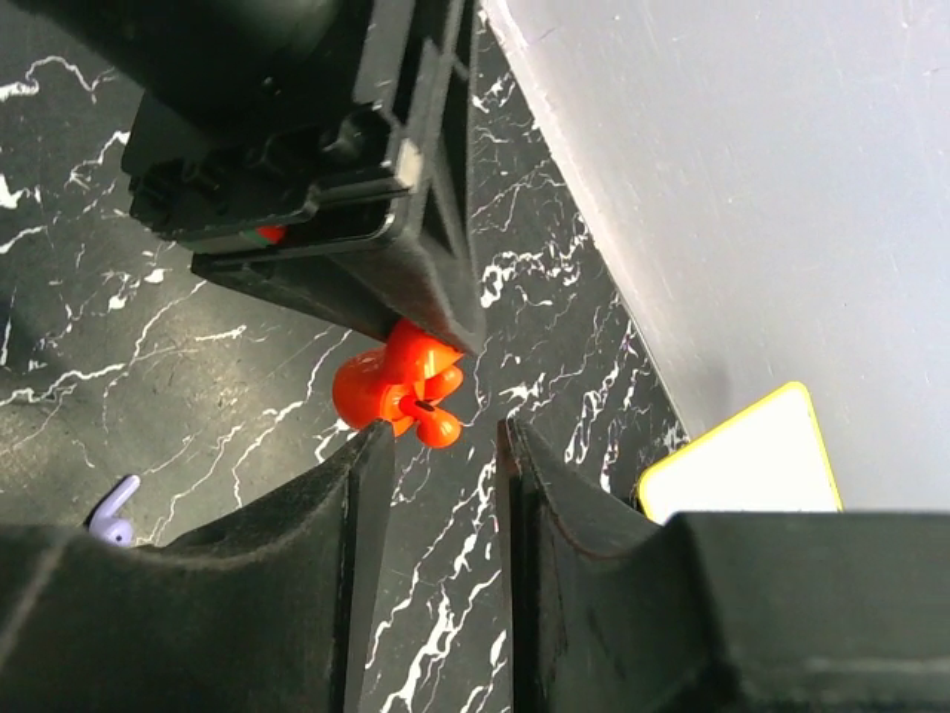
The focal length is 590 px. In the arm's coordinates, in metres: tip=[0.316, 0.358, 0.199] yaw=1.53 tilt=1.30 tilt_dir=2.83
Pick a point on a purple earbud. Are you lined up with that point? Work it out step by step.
Purple earbud: pixel (107, 523)
Where the gripper would land, going straight down: (181, 480)
Offset right in the picture ≈ -0.029 m
Offset up in the picture ≈ -0.020 m
Picture right, in the arm's axes = (cos(yaw), sin(yaw)) = (cos(1.53), sin(1.53)) = (0.041, 0.999)
Picture up, in the arm's axes = (-sin(yaw), cos(yaw)) = (-0.999, 0.041)
Move = offset right × picture right + offset up × picture up = -0.029 × (0.041, 0.999) + (-0.020) × (-0.999, 0.041) = (0.019, -0.030) m
New position = tip + move = (0.316, 0.358) + (0.019, -0.030) = (0.335, 0.328) m
Distance to move = √(0.019² + (-0.030)²) = 0.036 m
Lined up (within 0.02 m)? 0.036 ≥ 0.02, so no
